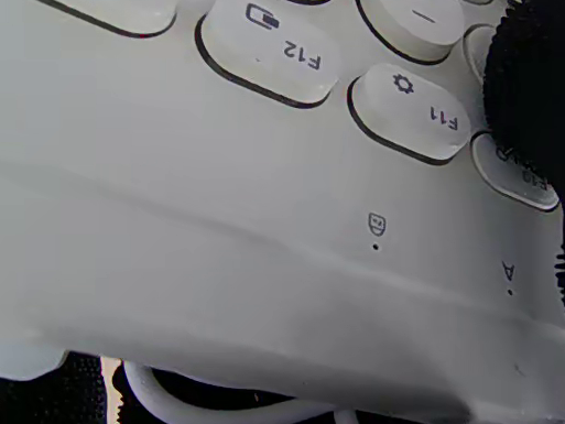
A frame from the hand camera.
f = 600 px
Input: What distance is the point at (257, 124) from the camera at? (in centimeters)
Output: 7.5 centimeters
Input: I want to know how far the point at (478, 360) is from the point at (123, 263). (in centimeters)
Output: 4.5 centimeters
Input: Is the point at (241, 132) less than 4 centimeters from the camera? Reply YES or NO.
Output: NO
